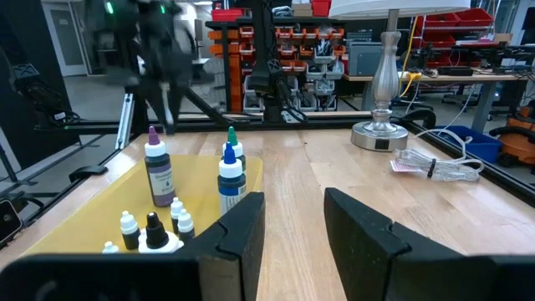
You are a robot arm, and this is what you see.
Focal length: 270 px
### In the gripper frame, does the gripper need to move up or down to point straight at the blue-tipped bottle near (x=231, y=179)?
down

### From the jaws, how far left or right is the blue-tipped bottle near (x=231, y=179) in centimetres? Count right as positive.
-5

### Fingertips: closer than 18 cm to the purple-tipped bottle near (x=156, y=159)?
no

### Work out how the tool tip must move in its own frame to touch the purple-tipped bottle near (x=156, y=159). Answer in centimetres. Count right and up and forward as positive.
[-17, -9, 25]

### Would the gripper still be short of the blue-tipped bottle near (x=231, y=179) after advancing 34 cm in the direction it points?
no

